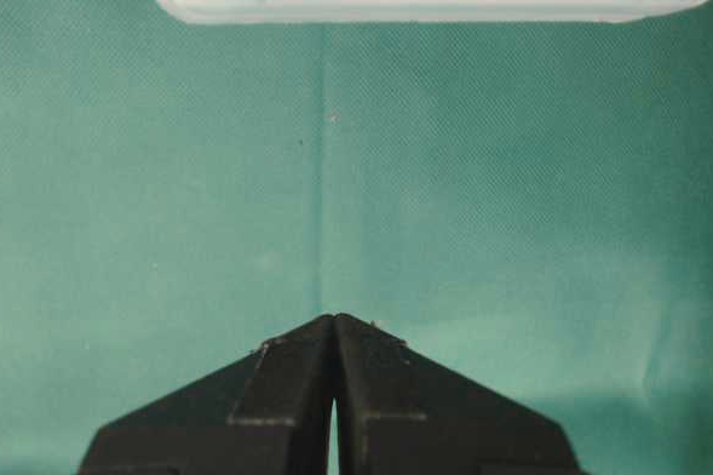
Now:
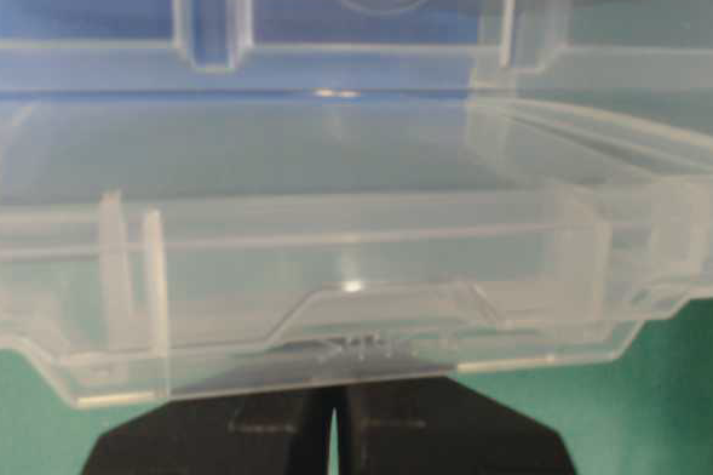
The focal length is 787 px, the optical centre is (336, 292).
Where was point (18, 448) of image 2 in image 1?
[66, 266]
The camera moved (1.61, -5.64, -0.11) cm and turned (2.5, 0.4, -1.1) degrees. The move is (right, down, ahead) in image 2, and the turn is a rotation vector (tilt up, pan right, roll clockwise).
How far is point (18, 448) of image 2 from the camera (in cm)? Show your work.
In image 1: (66, 266)
Lens distortion: small
With the camera's turn undone = (66, 266) rotated by (-2.5, -0.4, 1.1) degrees = (60, 295)
Parallax in y = 295 - 448 = -153 px
Pixels from centre = 295 - 292 = 3 px
Depth = (focal length · move down - pixels from centre · move ahead) / parallax = (787 · (-5.64) - 3 · (-0.11)) / (-153) = (-4438.68 - (-0.33)) / (-153) = -4438.35 / (-153) = 29.0 cm
